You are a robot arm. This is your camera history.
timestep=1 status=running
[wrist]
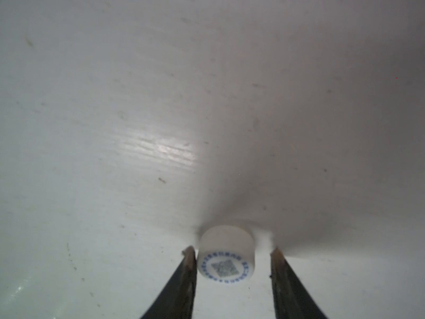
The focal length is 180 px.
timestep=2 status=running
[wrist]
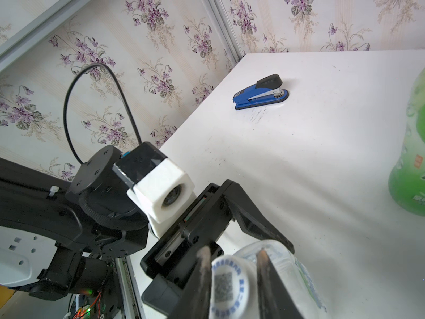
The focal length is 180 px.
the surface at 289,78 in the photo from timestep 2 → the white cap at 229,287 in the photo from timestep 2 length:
523 millimetres
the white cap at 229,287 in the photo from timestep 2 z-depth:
91 millimetres
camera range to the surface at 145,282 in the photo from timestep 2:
379 millimetres
